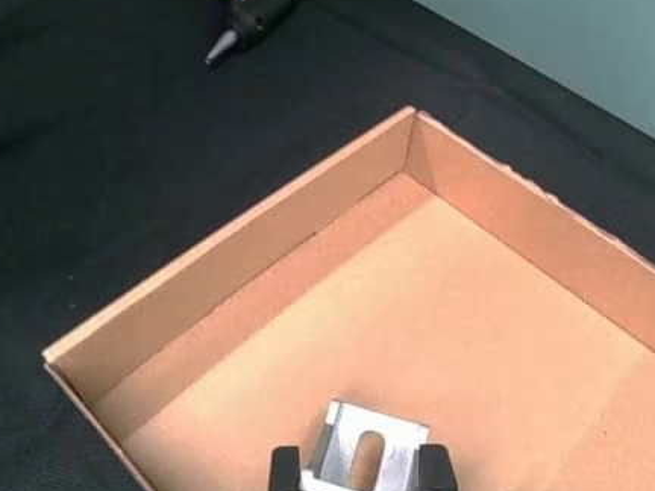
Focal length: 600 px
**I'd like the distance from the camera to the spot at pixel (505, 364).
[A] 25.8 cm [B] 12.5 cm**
A

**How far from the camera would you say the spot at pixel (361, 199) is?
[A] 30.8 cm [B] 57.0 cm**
A

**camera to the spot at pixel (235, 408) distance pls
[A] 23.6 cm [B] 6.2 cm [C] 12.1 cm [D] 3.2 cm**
A

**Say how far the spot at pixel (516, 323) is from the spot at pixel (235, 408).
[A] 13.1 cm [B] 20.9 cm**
A

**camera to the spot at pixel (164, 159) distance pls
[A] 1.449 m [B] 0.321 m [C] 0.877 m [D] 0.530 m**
B

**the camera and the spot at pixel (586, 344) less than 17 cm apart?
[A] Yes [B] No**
B

